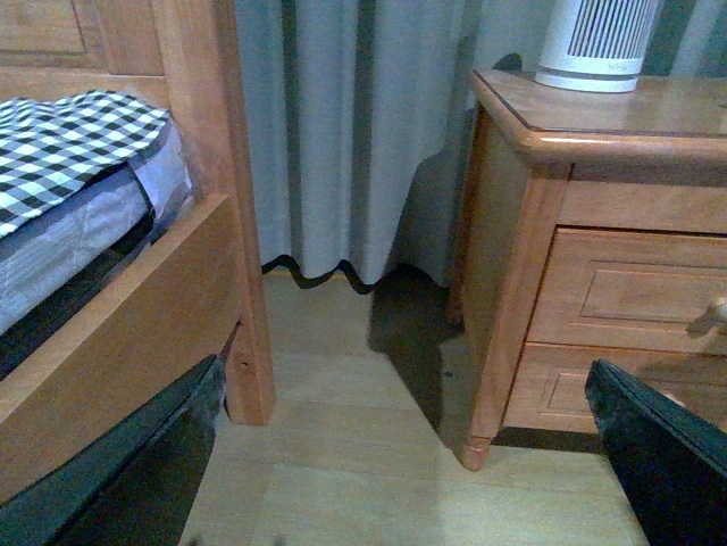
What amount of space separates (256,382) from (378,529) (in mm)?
253

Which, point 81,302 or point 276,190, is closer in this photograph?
point 81,302

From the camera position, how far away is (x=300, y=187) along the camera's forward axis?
0.920m

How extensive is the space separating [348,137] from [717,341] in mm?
673

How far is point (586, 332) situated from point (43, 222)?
506 millimetres

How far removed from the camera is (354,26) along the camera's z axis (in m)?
0.785

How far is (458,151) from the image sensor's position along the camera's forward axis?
0.854m

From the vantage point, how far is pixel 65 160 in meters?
0.327

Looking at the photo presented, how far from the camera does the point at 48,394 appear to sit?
0.247 m

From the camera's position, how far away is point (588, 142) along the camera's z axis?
1.234 feet

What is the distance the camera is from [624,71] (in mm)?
552

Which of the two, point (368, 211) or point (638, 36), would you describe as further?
point (368, 211)

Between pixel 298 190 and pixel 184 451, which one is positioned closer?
pixel 184 451

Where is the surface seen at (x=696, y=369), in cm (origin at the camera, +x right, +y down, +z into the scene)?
(37.8, 10.1, 50.8)

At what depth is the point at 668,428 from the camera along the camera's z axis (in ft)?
0.252

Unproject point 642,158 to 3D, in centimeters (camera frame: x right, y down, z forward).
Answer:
(23.5, -10.2, 37.8)

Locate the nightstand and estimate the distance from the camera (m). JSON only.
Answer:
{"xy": [544, 126], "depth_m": 0.393}

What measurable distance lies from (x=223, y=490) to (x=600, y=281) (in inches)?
21.26
